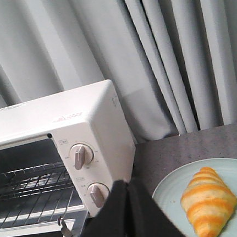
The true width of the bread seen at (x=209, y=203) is 8 centimeters.
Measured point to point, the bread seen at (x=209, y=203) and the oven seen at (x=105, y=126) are 20 centimeters apart.
